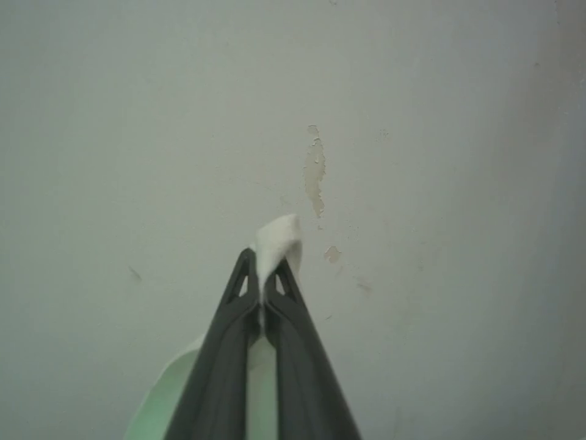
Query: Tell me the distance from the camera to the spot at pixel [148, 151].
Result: 0.251m
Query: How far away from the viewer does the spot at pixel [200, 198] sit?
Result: 0.260m
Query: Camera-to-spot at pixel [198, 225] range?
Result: 0.259m
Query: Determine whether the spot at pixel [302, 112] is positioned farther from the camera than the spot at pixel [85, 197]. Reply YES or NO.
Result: YES
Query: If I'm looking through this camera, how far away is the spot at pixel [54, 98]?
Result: 0.235m
